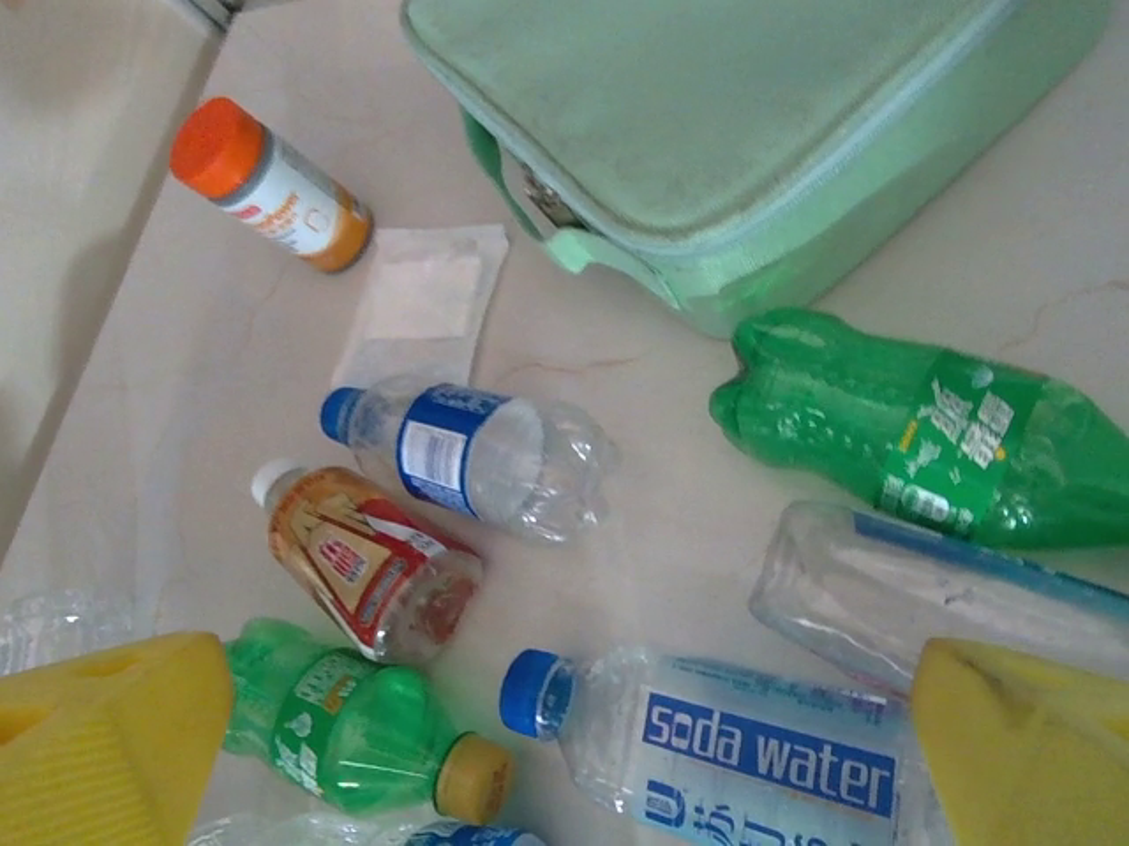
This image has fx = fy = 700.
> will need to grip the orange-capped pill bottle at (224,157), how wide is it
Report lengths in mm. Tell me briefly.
The orange-capped pill bottle at (224,157) measures 49mm across.
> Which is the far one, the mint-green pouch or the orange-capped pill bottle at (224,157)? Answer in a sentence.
Between the mint-green pouch and the orange-capped pill bottle at (224,157), the object deeper in the scene is the orange-capped pill bottle.
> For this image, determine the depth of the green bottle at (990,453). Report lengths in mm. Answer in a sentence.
The distance between the camera and the green bottle at (990,453) comes out to 204mm.
